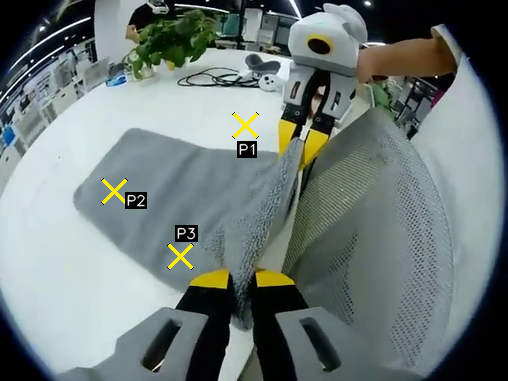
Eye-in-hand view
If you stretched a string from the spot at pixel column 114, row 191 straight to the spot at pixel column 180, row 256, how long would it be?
16.1 cm
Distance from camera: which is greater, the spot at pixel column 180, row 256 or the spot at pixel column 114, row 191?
the spot at pixel column 114, row 191
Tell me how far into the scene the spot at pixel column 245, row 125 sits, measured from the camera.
34.6 cm
